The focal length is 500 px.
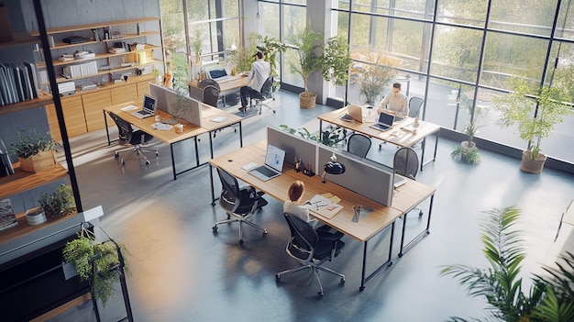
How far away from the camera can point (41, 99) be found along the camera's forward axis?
4.43 meters

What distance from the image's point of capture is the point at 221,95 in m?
11.1

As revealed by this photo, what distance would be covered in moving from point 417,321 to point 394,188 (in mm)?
1748

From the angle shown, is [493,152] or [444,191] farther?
[493,152]

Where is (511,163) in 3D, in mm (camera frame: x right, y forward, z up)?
(3897, 8664, -48)

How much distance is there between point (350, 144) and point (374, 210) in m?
1.88

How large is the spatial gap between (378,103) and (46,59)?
8006 millimetres

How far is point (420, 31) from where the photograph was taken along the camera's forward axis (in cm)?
995

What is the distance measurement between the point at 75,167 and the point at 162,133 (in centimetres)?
178

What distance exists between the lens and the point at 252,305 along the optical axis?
5.42m

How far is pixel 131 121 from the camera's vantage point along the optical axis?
8.73m

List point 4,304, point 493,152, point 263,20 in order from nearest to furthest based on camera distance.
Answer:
point 4,304
point 493,152
point 263,20

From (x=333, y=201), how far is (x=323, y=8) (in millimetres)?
5972

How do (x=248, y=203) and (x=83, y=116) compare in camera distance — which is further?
(x=83, y=116)

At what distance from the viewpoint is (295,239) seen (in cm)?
549

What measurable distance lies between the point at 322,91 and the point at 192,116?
3.84 metres

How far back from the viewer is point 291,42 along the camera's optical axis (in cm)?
1144

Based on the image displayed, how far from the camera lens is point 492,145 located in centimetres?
916

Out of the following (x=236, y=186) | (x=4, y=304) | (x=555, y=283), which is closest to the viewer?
(x=555, y=283)

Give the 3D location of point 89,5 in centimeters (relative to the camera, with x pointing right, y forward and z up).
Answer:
(-386, 973, 304)

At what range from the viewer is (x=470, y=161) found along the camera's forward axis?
8.60 meters

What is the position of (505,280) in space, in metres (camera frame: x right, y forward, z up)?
(1.62, 3.68, -0.88)

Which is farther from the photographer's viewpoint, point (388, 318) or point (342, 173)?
point (342, 173)
